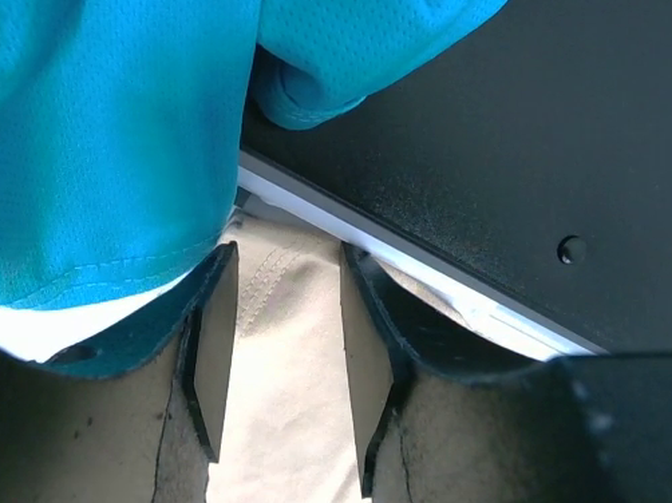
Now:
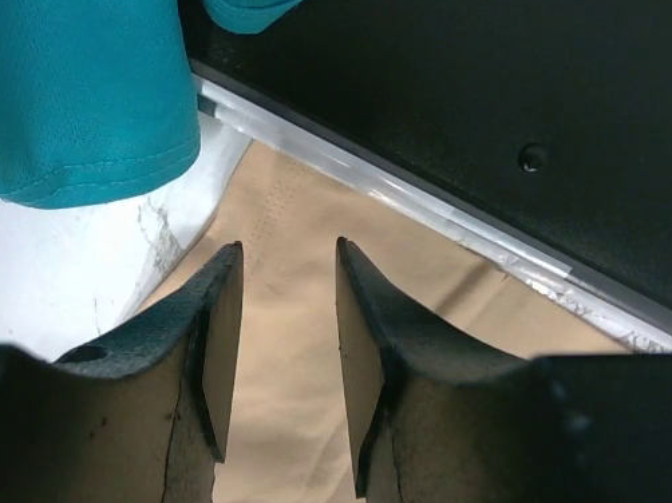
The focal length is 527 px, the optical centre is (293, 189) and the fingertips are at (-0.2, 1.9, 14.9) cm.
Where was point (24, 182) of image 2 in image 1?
[30, 289]
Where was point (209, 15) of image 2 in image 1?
[265, 115]
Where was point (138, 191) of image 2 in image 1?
[153, 287]
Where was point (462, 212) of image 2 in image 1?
[491, 300]
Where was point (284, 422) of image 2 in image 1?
out of view
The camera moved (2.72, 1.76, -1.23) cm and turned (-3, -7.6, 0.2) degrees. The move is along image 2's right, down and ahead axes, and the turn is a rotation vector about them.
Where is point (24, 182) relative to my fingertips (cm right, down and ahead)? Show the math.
Same point in image 1: (30, 289)
Lens distortion: small
Without the rotation = (30, 289) rotated by (3, 7.6, -0.2) degrees = (114, 257)
Shift in x = 114 − 24 = 90 px
Pixels from centre = 114 − 293 = -179 px
Depth = (focal length × move right − pixels from centre × move ahead) / shift = (527 × 2.72 − (-179) × (-1.23)) / 90 = (1433.44 − 220.17) / 90 = 1213.27 / 90 = 13.5 cm
Right of the camera = (x − centre x) × depth / focal length = (24 − 293) × 13.5 / 527 = -6.9 cm
Down from the camera = (y − centre y) × depth / focal length = (182 − 189) × 13.5 / 527 = -0.2 cm
Offset = (right, down, depth) − fingertips = (-6.9, -0.2, 13.5) − (-0.2, 1.9, 14.9) = (-6.7, -2.1, -1.4) cm
Between the fingers? no
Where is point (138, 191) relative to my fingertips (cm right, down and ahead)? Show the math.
Same point in image 1: (153, 287)
Lens distortion: small
Without the rotation = (153, 287) rotated by (3, 7.6, -0.2) degrees = (227, 257)
Shift in x = 227 − 138 = 89 px
Pixels from centre = 227 − 293 = -66 px
Depth = (focal length × move right − pixels from centre × move ahead) / shift = (527 × 2.72 − (-66) × (-1.23)) / 89 = (1433.44 − 81.18) / 89 = 1352.26 / 89 = 15.2 cm
Right of the camera = (x − centre x) × depth / focal length = (138 − 293) × 15.2 / 527 = -4.5 cm
Down from the camera = (y − centre y) × depth / focal length = (191 − 189) × 15.2 / 527 = 0.1 cm
Offset = (right, down, depth) − fingertips = (-4.5, 0.1, 15.2) − (-0.2, 1.9, 14.9) = (-4.3, -1.8, 0.3) cm
Between the fingers? no
